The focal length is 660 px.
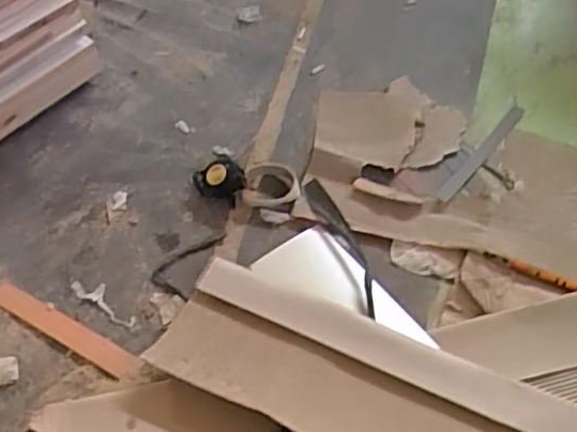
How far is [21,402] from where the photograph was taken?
0.883 metres

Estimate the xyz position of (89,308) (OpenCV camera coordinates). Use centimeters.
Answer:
(-29.0, 13.5, 95.3)

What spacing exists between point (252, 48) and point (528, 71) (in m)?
0.496

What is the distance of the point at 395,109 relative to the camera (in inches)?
43.86

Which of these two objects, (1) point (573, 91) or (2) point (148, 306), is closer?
(2) point (148, 306)

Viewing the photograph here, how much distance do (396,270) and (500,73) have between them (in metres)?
0.444

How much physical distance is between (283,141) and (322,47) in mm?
226

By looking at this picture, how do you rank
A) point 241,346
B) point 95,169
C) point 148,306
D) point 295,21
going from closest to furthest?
point 241,346
point 148,306
point 95,169
point 295,21

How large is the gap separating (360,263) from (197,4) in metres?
0.614

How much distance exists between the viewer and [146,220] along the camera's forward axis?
1.031 m

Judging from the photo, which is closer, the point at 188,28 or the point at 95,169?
the point at 95,169

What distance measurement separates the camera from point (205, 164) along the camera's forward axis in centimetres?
106.1

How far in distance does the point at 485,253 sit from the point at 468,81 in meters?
0.343

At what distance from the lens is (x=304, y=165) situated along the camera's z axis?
3.487 ft

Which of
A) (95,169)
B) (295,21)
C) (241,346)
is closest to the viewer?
(241,346)

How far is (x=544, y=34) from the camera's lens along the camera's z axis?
121.8 centimetres

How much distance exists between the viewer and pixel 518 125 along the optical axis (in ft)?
3.673

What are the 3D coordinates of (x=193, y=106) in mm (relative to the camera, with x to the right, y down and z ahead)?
(-164, -189, 1131)

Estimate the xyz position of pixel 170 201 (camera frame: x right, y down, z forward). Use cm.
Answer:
(-18.7, -2.3, 104.4)

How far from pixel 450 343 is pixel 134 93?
0.684 m

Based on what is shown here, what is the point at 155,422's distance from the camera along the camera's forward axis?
797mm

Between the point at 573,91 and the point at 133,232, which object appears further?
the point at 573,91

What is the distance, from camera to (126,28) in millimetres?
1223
